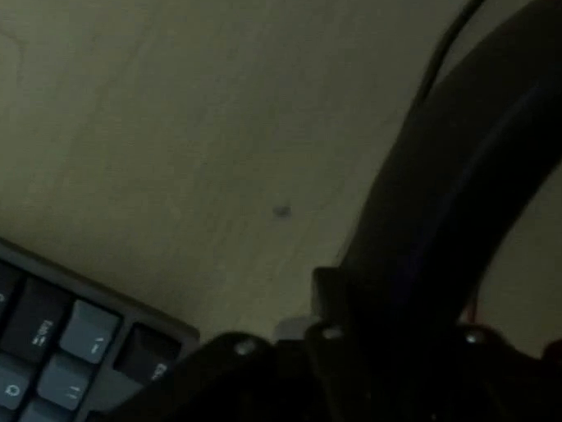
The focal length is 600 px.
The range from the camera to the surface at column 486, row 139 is 11.3 cm.
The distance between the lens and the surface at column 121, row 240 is 24.8 cm.
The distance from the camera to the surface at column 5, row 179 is 23.6 cm.
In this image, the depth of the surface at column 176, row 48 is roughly 24.4 cm.
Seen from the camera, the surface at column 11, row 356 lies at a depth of 21.5 cm.
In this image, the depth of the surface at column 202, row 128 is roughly 24.9 cm.
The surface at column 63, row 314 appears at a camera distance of 21.7 cm.
